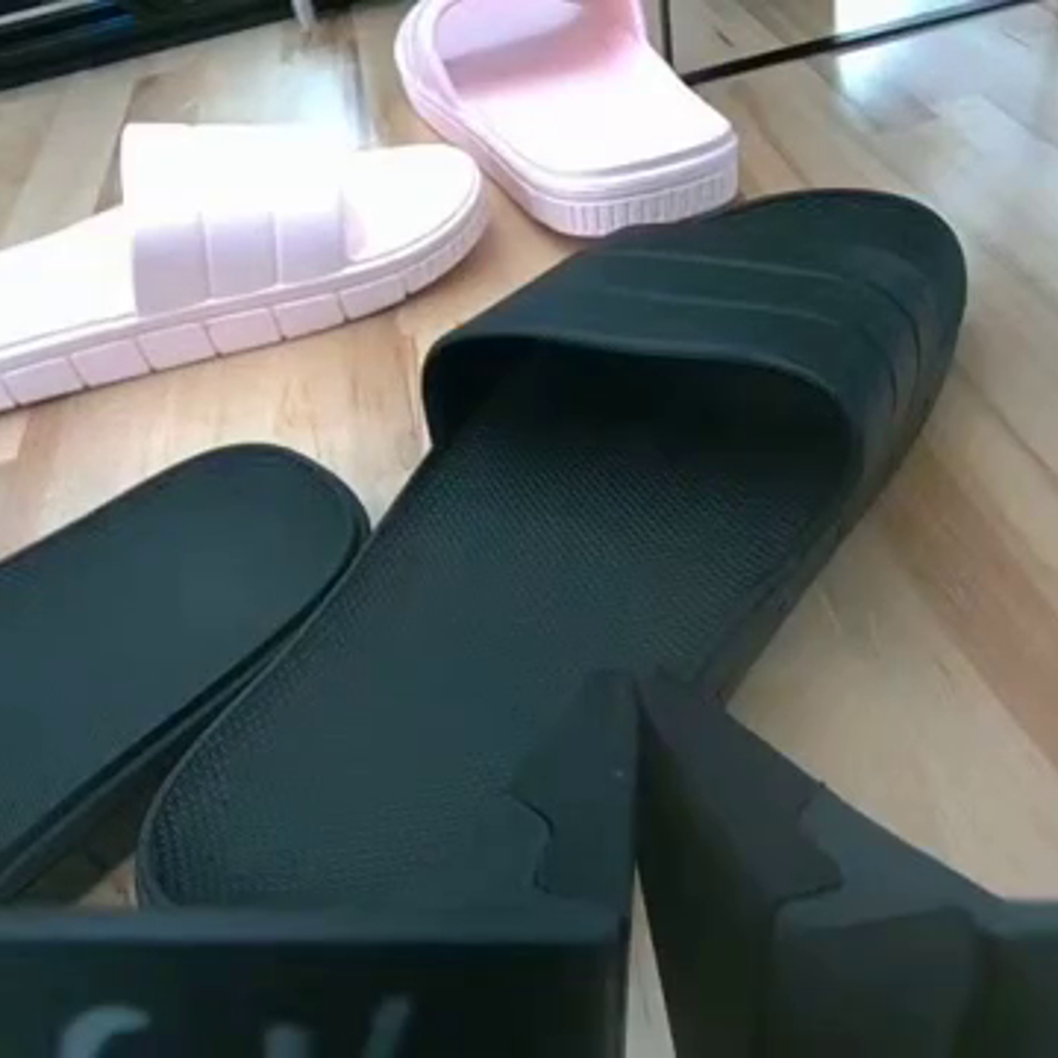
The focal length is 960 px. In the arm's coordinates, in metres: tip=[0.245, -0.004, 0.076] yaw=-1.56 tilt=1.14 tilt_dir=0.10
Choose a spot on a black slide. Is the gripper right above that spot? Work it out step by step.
Black slide: pixel (680, 401)
Going straight down, the gripper lands at: (706, 988)
Gap right in the picture ≈ 0.010 m (measured parallel to the ground, though from here the point appears left of the landing spot)
Gap up in the picture ≈ 0.128 m
Picture right, in the arm's axes = (cos(yaw), sin(yaw)) = (cos(-1.56), sin(-1.56)) = (0.011, -1.000)
Picture up, in the arm's axes = (-sin(yaw), cos(yaw)) = (1.000, 0.011)
Move = gap right × picture right + gap up × picture up = 0.010 × (0.011, -1.000) + 0.128 × (1.000, 0.011) = (0.128, -0.009) m
New position = tip + move = (0.245, -0.004) + (0.128, -0.009) = (0.373, -0.013) m
Distance to move = √(0.128² + (-0.009)²) = 0.128 m
Lined up (within 0.02 m)? 0.128 ≥ 0.02, so no
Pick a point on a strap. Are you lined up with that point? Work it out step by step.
Strap: pixel (797, 289)
Going straight down, the gripper lands at: (706, 988)
Gap right in the picture ≈ 0.039 m
Gap up in the picture ≈ 0.128 m
Picture right, in the arm's axes = (cos(yaw), sin(yaw)) = (cos(-1.56), sin(-1.56)) = (0.011, -1.000)
Picture up, in the arm's axes = (-sin(yaw), cos(yaw)) = (1.000, 0.011)
Move = gap right × picture right + gap up × picture up = 0.039 × (0.011, -1.000) + 0.128 × (1.000, 0.011) = (0.128, -0.038) m
New position = tip + move = (0.245, -0.004) + (0.128, -0.038) = (0.373, -0.042) m
Distance to move = √(0.128² + (-0.038)²) = 0.134 m
Lined up (within 0.02 m)? 0.134 ≥ 0.02, so no
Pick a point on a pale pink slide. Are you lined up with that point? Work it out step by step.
Pale pink slide: pixel (274, 233)
Going straight down, the gripper lands at: (706, 988)
Gap right in the picture ≈ -0.117 m
Gap up in the picture ≈ 0.240 m
Picture right, in the arm's axes = (cos(yaw), sin(yaw)) = (cos(-1.56), sin(-1.56)) = (0.011, -1.000)
Picture up, in the arm's axes = (-sin(yaw), cos(yaw)) = (1.000, 0.011)
Move = gap right × picture right + gap up × picture up = -0.117 × (0.011, -1.000) + 0.240 × (1.000, 0.011) = (0.239, 0.120) m
New position = tip + move = (0.245, -0.004) + (0.239, 0.120) = (0.484, 0.116) m
Distance to move = √(0.239² + 0.120²) = 0.267 m
Lined up (within 0.02 m)? 0.267 ≥ 0.02, so no
